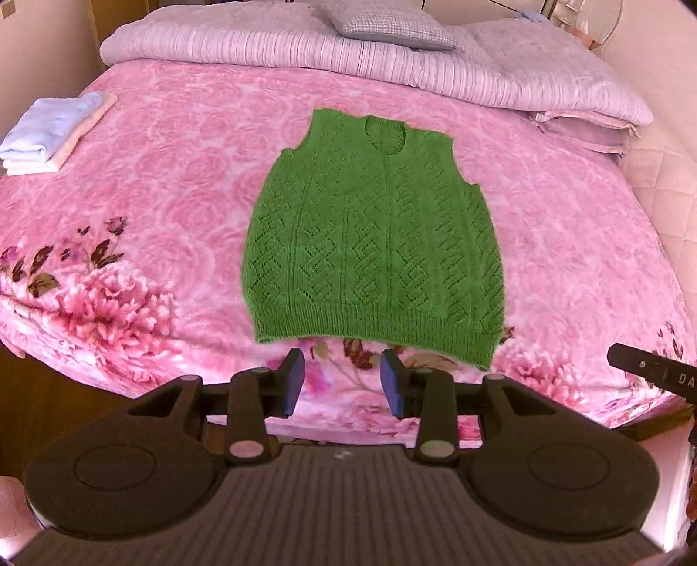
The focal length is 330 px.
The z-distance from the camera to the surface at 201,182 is 0.527 metres.
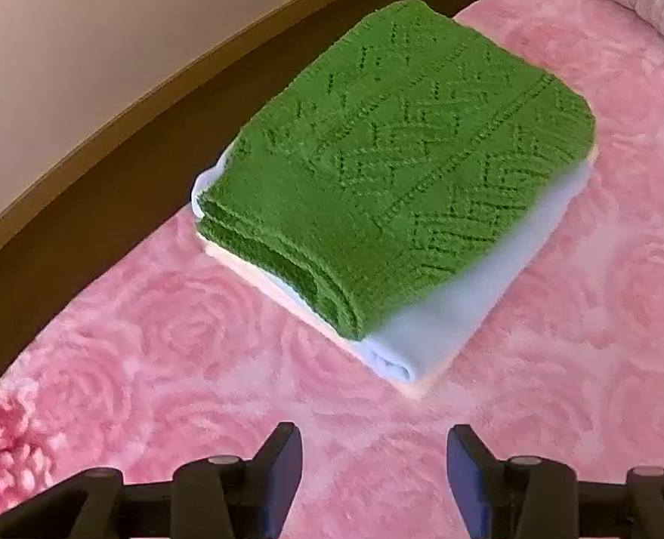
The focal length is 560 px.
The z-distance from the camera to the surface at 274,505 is 0.098 metres.
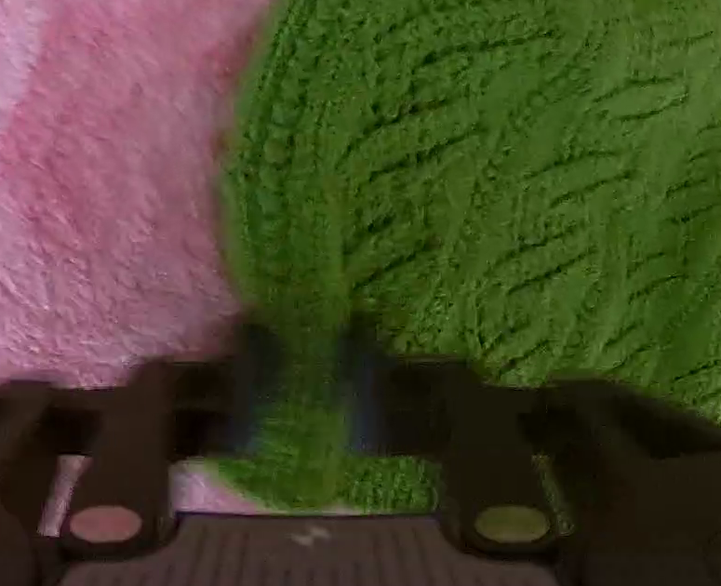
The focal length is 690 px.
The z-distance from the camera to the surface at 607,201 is 0.211 metres.
